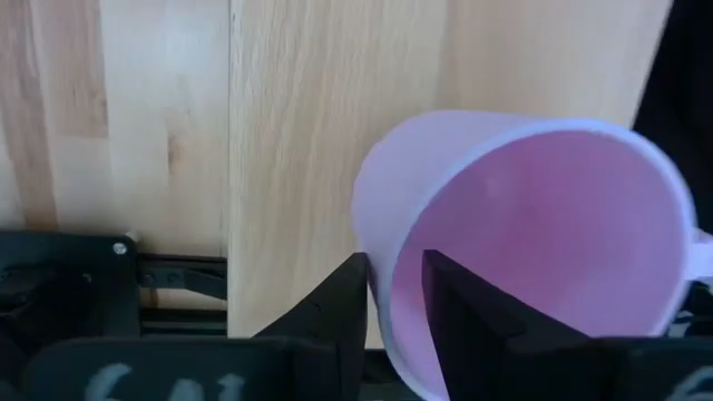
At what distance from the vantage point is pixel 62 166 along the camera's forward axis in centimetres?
28.5

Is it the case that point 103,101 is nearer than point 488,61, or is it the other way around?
point 488,61

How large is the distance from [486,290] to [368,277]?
34mm

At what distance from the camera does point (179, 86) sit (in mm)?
281

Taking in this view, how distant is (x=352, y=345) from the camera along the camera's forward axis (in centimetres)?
7.3

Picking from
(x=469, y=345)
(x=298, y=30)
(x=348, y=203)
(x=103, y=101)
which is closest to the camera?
(x=469, y=345)

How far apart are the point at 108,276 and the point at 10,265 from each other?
69 millimetres

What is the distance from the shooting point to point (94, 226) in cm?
30.2

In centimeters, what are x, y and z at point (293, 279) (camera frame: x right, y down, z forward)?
(-3.4, 3.8, 18.3)

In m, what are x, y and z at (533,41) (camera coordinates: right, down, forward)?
(0.082, -0.077, 0.170)

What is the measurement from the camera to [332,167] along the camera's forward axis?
0.169 m

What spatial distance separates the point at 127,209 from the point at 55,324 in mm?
96

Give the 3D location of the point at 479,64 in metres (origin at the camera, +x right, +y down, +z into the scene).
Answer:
(0.056, -0.065, 0.168)

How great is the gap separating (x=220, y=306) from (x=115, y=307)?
84 millimetres

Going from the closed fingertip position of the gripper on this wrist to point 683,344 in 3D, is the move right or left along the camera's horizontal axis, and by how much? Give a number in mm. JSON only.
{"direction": "right", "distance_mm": 21}

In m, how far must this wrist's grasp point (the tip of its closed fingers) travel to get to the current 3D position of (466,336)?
0.038

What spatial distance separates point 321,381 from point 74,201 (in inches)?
13.38

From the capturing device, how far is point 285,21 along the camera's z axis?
14.8 centimetres

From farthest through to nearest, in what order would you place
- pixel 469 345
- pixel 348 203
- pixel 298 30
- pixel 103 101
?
pixel 103 101, pixel 348 203, pixel 298 30, pixel 469 345

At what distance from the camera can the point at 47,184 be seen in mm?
287

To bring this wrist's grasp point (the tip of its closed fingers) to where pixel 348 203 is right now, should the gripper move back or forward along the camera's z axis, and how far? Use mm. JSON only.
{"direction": "forward", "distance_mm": 66}

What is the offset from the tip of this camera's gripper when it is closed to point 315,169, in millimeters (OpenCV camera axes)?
(-31, -35, 59)

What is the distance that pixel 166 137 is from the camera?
0.291 metres

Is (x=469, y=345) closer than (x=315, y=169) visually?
Yes

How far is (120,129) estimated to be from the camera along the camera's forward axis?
28.4 centimetres

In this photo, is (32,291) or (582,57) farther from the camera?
(32,291)

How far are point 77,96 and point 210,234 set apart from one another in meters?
0.145
